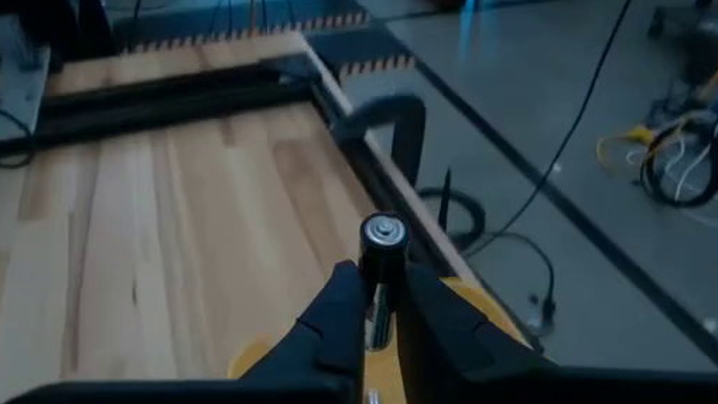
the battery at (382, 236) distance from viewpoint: 9.6cm.
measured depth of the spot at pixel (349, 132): 43.7cm.
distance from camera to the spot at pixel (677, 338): 133.0cm.
